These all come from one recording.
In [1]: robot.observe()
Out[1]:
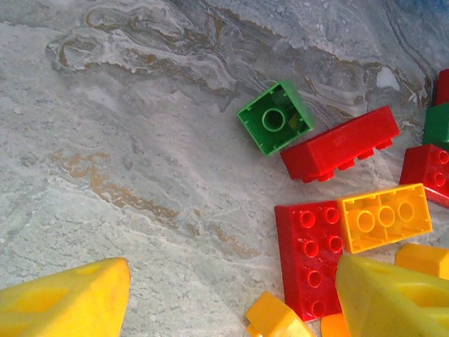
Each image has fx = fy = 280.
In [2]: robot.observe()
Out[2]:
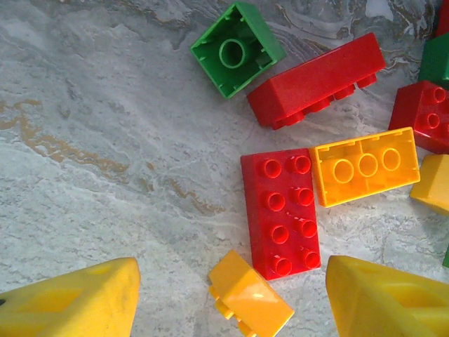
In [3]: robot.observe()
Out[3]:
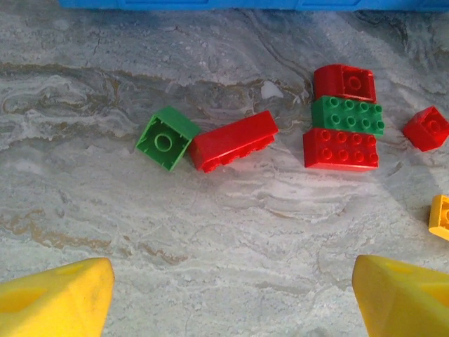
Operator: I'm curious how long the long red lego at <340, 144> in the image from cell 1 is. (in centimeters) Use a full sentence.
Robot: The real-world length of the long red lego at <340, 144> in the image from cell 1 comes to approximately 7.0 centimeters.
